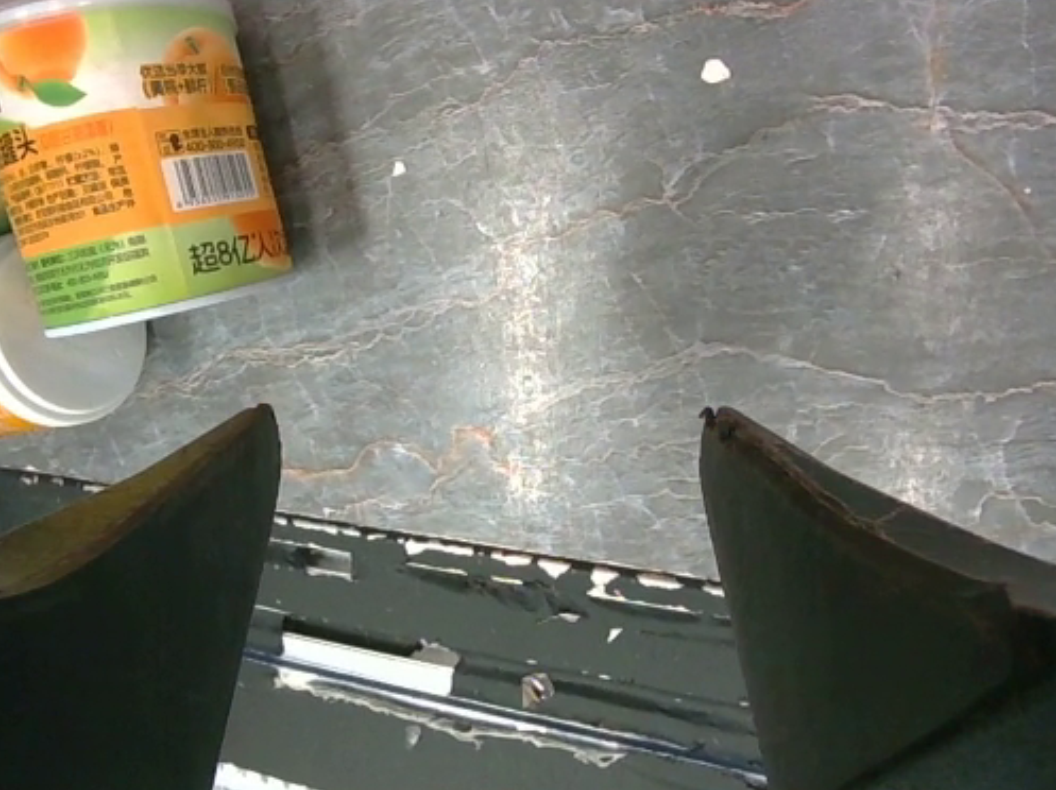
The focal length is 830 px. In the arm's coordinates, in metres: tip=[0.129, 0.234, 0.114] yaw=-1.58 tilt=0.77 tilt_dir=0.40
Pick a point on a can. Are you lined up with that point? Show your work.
Can: pixel (107, 77)
Spot straight below the gripper: (618, 334)
Error right in the picture ≈ -0.118 m
Error up in the picture ≈ 0.071 m
Picture right, in the arm's axes = (cos(yaw), sin(yaw)) = (cos(-1.58), sin(-1.58)) = (-0.009, -1.000)
Picture up, in the arm's axes = (-sin(yaw), cos(yaw)) = (1.000, -0.009)
Move = error right × picture right + error up × picture up = -0.118 × (-0.009, -1.000) + 0.071 × (1.000, -0.009) = (0.072, 0.117) m
New position = tip + move = (0.129, 0.234) + (0.072, 0.117) = (0.201, 0.351) m
Distance to move = √(0.072² + 0.117²) = 0.137 m
Lined up (within 0.02 m)? 0.137 ≥ 0.02, so no
